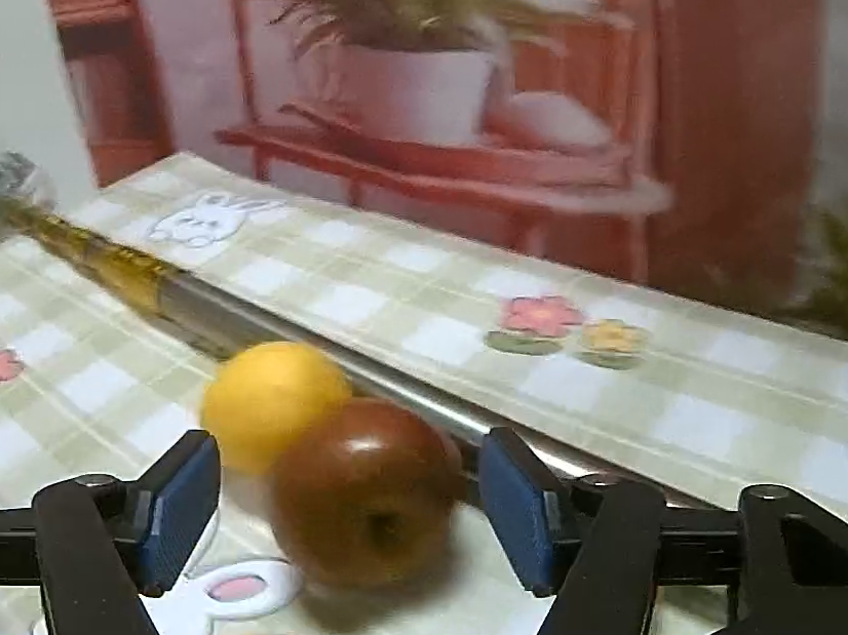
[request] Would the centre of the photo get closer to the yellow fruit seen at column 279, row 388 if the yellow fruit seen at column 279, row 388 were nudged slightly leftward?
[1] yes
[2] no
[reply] [2]
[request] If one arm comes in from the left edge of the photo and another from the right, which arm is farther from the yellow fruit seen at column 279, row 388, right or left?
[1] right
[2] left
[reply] [1]
